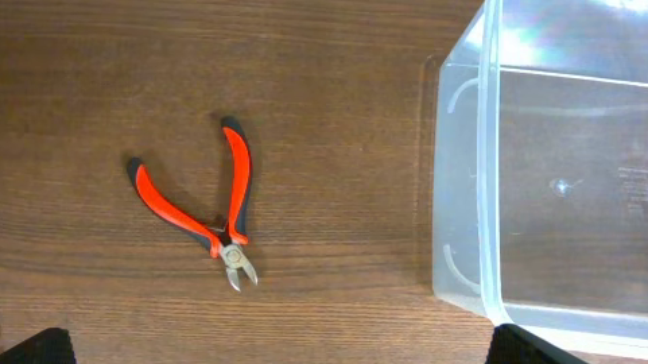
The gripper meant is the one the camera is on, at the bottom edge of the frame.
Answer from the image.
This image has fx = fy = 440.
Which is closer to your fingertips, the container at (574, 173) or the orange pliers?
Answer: the orange pliers
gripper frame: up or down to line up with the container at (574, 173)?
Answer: down
